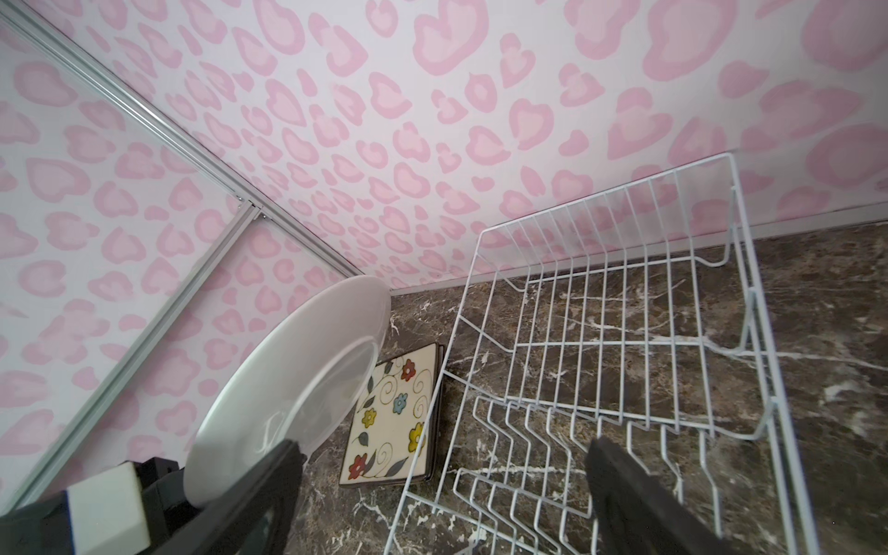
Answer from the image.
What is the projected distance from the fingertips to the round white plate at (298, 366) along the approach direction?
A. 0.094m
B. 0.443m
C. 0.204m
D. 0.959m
A. 0.094m
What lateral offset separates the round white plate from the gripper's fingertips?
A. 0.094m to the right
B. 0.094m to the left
B. 0.094m to the left
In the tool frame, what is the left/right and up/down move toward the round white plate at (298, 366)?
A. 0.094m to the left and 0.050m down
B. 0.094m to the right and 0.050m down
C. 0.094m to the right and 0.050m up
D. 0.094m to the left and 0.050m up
A. 0.094m to the left and 0.050m down
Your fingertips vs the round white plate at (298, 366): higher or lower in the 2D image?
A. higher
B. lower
B. lower
